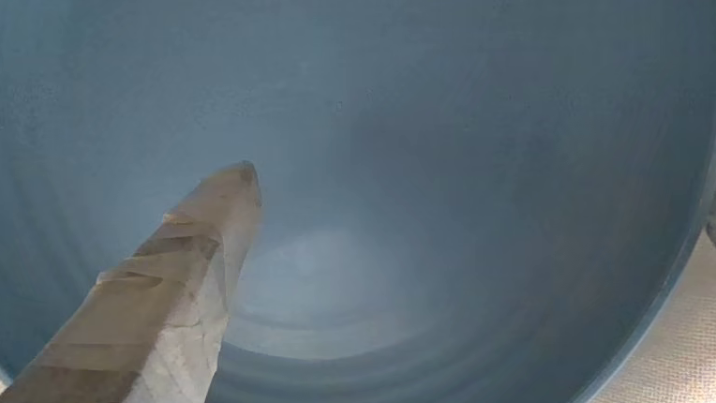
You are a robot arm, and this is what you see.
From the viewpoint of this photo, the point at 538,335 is 139 mm away.
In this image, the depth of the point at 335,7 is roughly 158 mm.
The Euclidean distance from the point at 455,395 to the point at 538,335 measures 26 mm.
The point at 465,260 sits 152 mm from the camera.
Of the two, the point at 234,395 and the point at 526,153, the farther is the point at 234,395.
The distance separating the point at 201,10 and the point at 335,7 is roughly 41 mm.
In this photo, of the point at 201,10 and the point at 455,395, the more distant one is the point at 201,10.
